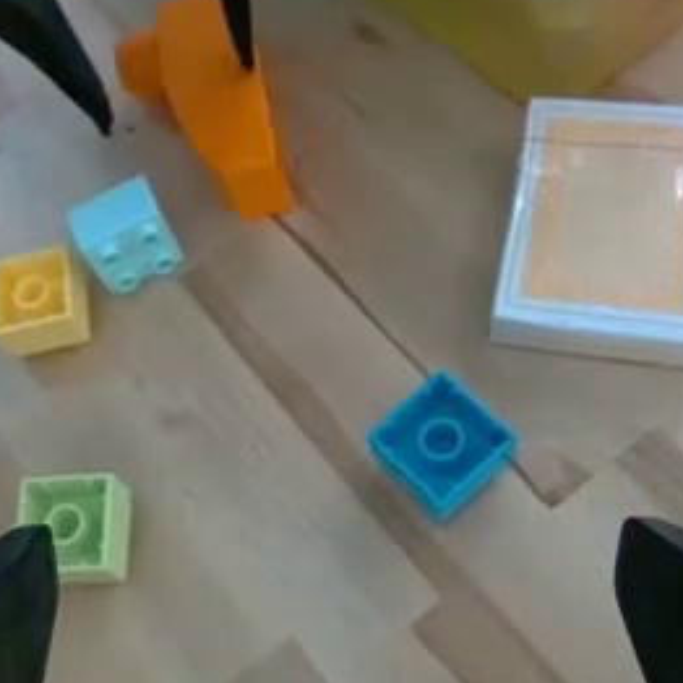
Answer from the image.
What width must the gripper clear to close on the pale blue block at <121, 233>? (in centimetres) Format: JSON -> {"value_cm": 3.1}
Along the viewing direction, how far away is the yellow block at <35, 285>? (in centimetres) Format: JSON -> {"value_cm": 31.3}
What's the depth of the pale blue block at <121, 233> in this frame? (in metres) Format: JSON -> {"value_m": 0.300}
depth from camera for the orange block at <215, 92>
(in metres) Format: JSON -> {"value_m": 0.315}
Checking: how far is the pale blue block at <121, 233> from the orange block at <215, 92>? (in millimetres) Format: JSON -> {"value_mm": 66}
